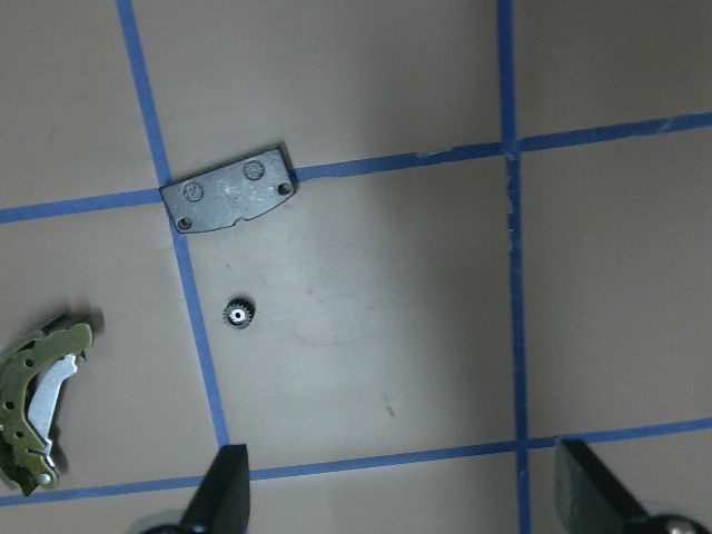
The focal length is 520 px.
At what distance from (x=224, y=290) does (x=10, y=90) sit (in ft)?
0.639

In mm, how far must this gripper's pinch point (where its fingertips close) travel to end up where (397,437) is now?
275

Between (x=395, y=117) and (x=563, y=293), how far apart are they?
180 mm

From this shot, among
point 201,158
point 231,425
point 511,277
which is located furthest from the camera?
point 231,425

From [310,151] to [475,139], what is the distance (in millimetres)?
113

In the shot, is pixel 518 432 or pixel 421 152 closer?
pixel 421 152

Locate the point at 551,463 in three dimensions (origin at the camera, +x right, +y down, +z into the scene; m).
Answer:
(0.160, 0.162, 0.429)

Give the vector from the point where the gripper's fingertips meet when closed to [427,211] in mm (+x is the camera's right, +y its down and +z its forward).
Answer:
(37, -98, 208)

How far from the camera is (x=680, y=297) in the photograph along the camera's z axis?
386 millimetres

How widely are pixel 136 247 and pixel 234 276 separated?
7.3 cm

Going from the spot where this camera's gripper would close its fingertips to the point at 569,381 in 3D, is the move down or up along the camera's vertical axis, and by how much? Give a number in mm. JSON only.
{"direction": "down", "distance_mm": 31}

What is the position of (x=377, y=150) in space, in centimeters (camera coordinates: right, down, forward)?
(1.3, -8.2, 35.5)

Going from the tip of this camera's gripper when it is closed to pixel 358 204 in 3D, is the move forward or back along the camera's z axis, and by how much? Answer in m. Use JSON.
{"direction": "forward", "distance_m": 0.206}

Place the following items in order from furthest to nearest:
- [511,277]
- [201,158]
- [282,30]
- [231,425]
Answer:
[231,425]
[511,277]
[201,158]
[282,30]

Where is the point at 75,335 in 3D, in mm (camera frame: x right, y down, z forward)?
(-207, 48, 376)

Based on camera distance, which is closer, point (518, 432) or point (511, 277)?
point (511, 277)

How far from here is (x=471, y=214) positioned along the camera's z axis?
0.368m

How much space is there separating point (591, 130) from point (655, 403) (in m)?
0.226

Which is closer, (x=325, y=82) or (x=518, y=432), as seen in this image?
(x=325, y=82)

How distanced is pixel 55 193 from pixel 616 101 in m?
0.393

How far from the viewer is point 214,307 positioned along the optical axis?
1.279 ft

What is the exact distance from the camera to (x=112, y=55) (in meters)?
0.337

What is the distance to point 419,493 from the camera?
438mm

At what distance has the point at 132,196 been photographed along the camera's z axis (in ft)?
1.198

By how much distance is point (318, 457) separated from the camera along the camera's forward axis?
42.8cm

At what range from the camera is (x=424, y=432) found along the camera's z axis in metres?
0.421

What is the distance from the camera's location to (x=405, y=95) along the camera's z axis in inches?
13.57
